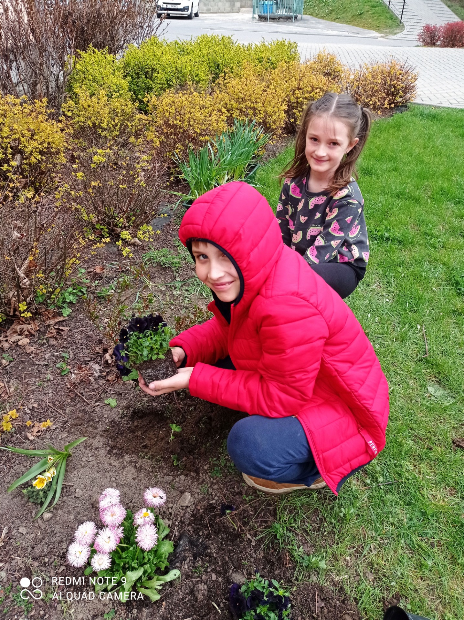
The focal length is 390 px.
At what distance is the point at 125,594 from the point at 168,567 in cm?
19

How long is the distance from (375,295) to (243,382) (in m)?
2.07

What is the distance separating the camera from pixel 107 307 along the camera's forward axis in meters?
2.73

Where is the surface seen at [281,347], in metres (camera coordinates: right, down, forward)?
(0.17, 0.13, 1.35)

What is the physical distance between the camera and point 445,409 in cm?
232

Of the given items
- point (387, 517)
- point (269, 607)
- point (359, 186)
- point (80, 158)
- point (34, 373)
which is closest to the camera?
point (269, 607)

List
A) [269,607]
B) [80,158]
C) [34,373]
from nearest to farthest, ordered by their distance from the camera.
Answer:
[269,607], [34,373], [80,158]

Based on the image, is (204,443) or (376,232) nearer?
(204,443)

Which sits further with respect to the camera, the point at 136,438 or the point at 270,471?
the point at 136,438

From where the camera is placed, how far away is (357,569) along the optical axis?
163 cm

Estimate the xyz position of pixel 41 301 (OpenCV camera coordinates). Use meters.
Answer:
(-1.23, -0.06, 2.54)

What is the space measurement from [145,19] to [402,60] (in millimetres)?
8208

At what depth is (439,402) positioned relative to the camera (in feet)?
7.75

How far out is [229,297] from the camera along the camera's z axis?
4.56ft

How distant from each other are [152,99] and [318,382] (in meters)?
4.73

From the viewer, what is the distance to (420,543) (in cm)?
172

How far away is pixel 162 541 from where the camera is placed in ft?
5.24

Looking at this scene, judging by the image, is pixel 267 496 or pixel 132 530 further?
pixel 267 496

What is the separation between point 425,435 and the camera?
218 centimetres

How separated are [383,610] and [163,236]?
3038 millimetres

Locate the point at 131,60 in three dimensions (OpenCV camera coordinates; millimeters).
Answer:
(-1536, -3814, 5984)

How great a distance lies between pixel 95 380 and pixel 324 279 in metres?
1.44

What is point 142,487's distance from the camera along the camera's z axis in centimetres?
179
